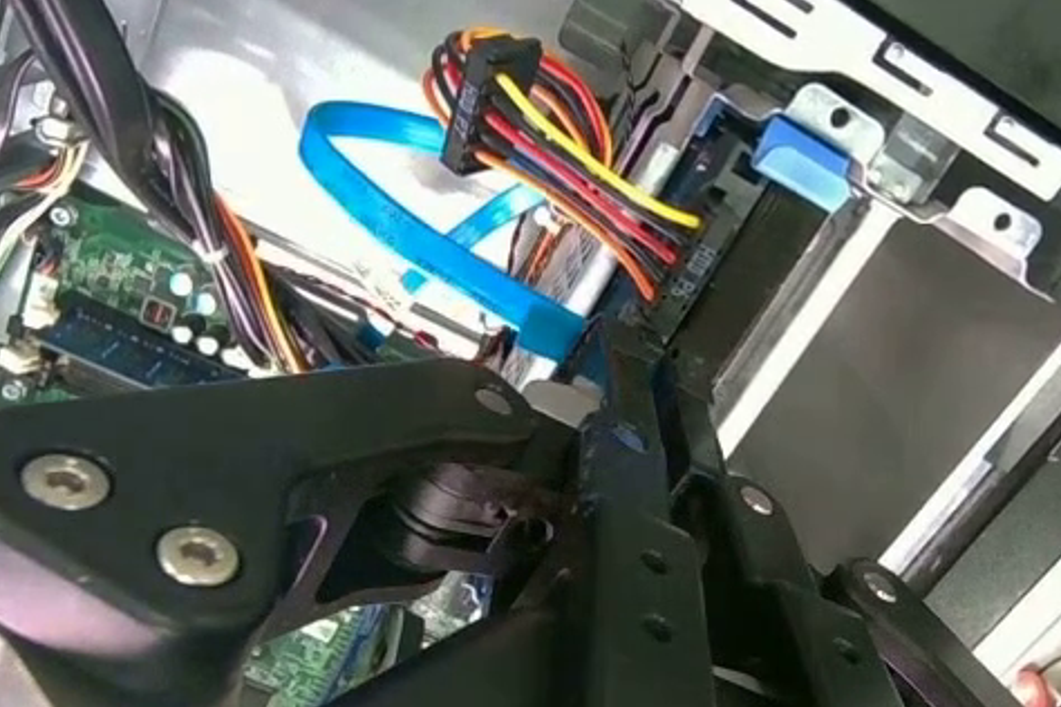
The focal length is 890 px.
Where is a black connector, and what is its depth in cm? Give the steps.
Location: (495, 57)
Opposite edges: (450, 168), (515, 38)
Apparent size = sqrt((515 - 450)^2 + (168 - 38)^2) = 145 px
Physical size ≈ 2.6 cm
Depth = focal length * physical size / apparent size = 890 * 2.6 / 145 = 16.0 cm
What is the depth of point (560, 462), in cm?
11.7
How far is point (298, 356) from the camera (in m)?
0.264
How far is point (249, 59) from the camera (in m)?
0.288
